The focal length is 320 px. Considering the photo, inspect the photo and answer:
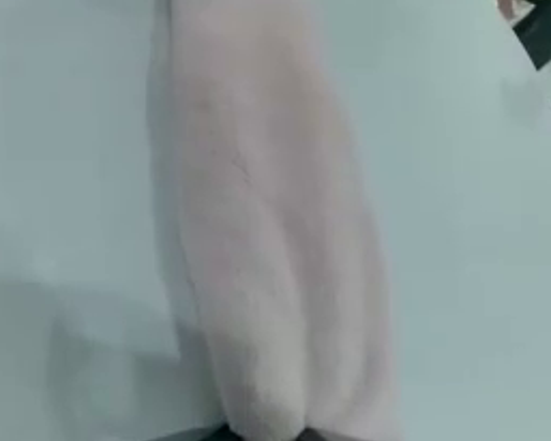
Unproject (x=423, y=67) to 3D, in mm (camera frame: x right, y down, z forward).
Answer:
(118, -127, 246)

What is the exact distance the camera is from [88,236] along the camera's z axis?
4.08 inches

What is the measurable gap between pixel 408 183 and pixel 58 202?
0.17 metres

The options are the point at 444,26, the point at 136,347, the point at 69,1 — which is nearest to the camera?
the point at 136,347

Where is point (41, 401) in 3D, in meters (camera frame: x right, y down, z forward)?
(-0.074, 0.054, 0.078)

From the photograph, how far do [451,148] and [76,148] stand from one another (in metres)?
0.23

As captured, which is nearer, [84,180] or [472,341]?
[84,180]

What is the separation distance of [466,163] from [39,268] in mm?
259

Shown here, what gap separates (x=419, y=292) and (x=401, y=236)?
30 mm

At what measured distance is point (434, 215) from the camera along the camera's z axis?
182mm

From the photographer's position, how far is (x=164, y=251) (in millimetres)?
116

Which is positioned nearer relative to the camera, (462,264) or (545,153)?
(462,264)

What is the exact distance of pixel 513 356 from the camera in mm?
177

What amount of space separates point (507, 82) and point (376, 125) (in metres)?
0.29

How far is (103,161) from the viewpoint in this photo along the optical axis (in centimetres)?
11.6

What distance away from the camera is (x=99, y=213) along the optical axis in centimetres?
10.8

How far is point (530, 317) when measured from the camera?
19.9cm

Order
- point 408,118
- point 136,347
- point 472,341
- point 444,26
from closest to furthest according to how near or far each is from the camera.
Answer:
point 136,347 < point 472,341 < point 408,118 < point 444,26

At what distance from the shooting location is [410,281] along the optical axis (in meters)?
0.16

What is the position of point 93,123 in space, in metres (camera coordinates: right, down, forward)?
(-0.076, -0.043, 0.127)

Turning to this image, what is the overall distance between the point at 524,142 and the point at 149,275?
1.229ft

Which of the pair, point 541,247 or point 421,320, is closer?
point 421,320

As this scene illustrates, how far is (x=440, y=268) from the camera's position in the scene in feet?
0.56
